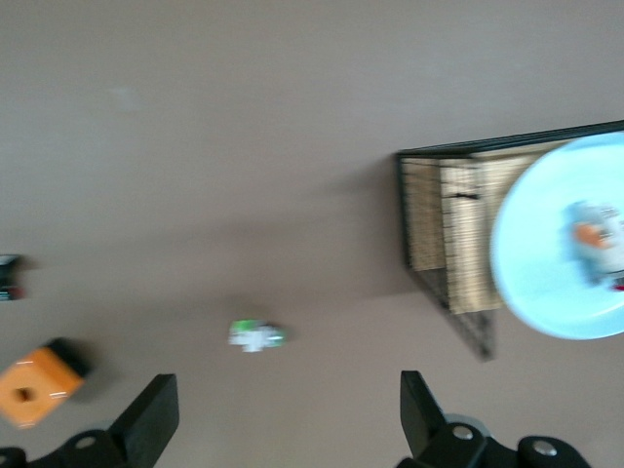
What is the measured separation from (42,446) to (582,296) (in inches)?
29.70

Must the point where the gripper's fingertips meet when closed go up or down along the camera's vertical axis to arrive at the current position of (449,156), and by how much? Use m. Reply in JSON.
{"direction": "up", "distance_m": 0.126}

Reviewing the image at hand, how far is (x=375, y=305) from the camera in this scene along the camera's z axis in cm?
53.1

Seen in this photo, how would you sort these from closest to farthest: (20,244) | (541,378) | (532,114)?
(532,114), (20,244), (541,378)

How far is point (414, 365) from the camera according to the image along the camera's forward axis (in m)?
0.55

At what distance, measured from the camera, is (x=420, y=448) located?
0.389 feet

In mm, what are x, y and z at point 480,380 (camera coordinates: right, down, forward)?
(245, 211, 557)

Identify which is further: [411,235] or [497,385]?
[497,385]

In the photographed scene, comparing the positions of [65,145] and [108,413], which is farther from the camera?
[108,413]

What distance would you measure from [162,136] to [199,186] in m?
0.08

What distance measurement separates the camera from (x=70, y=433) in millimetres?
573

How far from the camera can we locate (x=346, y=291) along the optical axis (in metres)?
0.53

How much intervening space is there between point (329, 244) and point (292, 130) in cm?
15.6

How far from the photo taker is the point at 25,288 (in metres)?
0.52

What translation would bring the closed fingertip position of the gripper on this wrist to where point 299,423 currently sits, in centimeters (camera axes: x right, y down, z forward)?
(-1.3, 22.0, 40.8)

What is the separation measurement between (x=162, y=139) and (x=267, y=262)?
0.684ft

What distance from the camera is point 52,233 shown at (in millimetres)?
506

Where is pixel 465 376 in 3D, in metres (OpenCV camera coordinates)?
(0.223, 0.205, 0.556)

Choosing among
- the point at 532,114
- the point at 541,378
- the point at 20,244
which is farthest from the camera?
the point at 541,378

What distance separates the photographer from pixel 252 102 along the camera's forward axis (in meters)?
0.47

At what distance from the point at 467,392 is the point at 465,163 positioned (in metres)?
0.41

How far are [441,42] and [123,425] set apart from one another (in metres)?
0.50

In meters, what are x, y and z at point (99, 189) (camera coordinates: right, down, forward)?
(-0.283, -0.064, 0.493)

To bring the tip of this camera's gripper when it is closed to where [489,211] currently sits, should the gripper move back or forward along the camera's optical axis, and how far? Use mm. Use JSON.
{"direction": "forward", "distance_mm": 163}

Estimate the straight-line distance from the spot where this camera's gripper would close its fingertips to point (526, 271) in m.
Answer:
0.27

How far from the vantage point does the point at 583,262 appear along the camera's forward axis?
0.34 metres

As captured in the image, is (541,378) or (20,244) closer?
(20,244)
